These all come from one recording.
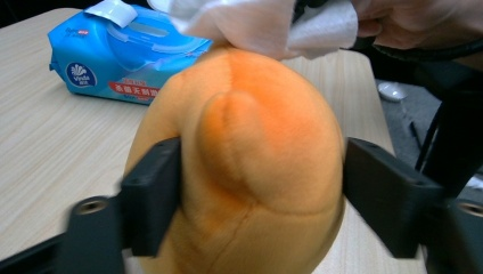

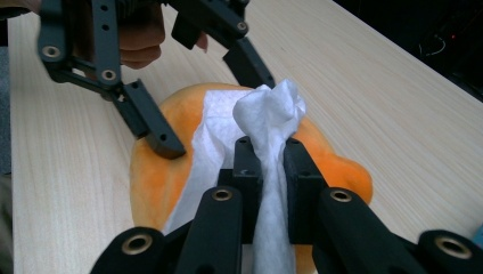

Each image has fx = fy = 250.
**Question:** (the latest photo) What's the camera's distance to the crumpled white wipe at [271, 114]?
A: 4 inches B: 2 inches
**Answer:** A

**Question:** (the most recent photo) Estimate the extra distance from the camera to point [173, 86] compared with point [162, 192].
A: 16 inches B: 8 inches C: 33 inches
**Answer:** B

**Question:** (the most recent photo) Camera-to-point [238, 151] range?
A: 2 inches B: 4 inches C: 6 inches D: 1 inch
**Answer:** B

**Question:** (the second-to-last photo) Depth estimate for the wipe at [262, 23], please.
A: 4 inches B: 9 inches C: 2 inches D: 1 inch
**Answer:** A

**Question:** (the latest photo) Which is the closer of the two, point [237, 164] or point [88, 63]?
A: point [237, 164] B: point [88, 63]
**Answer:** A

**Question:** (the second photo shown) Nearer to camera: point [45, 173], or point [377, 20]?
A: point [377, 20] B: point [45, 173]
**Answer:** B

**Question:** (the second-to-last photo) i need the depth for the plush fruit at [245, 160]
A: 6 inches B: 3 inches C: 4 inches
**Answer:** B

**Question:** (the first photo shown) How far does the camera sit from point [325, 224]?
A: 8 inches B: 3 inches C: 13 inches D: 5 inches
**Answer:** B

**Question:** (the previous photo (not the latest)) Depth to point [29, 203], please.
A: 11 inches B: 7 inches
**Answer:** B

